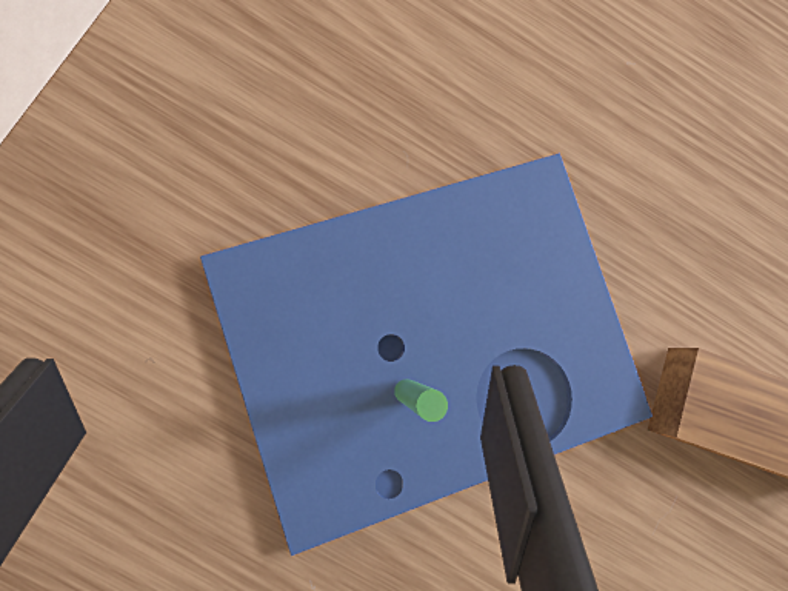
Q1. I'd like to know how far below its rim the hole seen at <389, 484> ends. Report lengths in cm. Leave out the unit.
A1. 0.3

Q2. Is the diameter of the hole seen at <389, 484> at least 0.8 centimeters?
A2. yep

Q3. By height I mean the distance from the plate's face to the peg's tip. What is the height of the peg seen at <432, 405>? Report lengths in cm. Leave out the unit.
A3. 5.4

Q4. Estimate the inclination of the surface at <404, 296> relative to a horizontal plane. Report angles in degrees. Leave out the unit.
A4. 0

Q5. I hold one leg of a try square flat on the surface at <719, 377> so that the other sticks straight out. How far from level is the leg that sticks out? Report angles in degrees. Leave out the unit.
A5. 90

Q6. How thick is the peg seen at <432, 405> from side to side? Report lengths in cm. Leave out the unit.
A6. 1.0

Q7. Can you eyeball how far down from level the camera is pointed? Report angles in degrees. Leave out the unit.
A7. 81

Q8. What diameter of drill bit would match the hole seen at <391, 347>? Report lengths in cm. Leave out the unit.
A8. 1.1

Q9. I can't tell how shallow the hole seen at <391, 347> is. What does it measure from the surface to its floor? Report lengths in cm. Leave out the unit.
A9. 0.7

